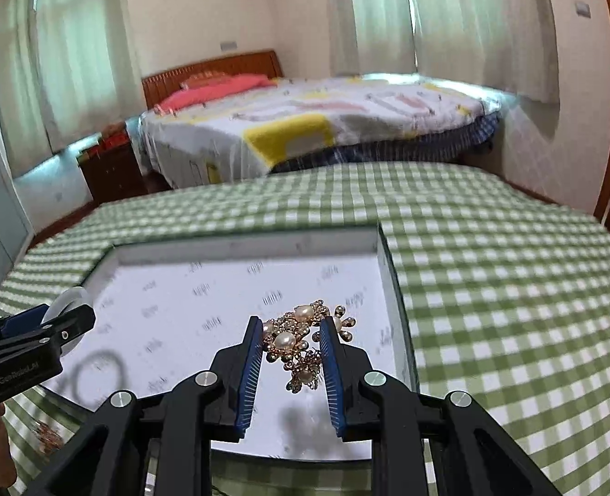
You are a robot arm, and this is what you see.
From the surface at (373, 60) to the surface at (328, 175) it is 1.620 metres.
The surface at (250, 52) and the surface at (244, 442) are 3.063 metres apart.
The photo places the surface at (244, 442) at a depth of 0.147 metres.
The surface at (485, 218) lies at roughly 0.322 metres from the camera.
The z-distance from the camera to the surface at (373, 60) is 1.573 metres.
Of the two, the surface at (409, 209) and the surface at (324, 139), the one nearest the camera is the surface at (409, 209).
